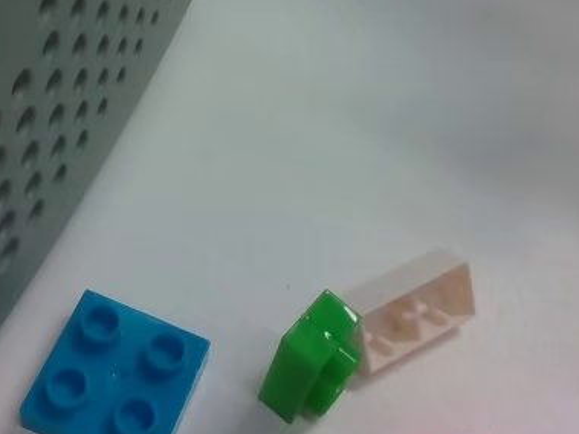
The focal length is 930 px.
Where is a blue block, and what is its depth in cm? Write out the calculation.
Pixel: (116, 373)
Endpoints: (48, 356), (183, 414)
Apparent span = sqrt((183 - 48)^2 + (414 - 356)^2) = 147 px
Physical span ≈ 3.1 cm
Distance from the camera = focal length * physical span / apparent span = 930 * 3.1 / 147 = 19.6 cm
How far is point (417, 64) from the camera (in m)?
0.274
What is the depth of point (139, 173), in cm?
24.5
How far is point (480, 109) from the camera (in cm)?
26.5
